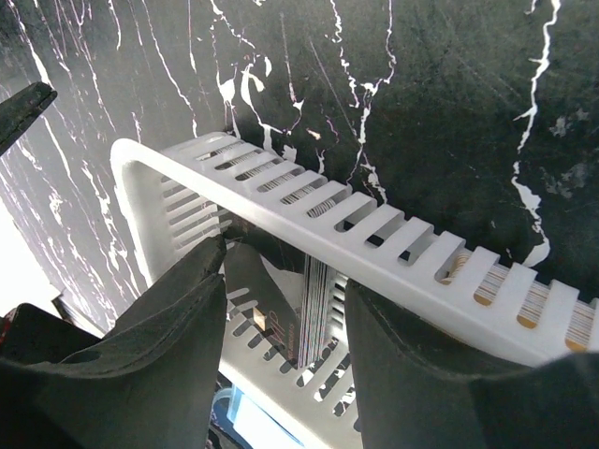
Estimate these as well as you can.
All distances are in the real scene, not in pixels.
Measured point to point, point [161, 292] and point [83, 41] are 0.152 m apart.
Measured from the camera, point [161, 292] is 0.123 m away.
Seen from the camera, point [38, 106] lies at a depth of 0.120 m.
Seen from the camera, point [279, 137] lies at a depth of 0.146 m.
In terms of distance to the camera, between point [5, 241] and point [489, 281] the larger belongs to point [5, 241].
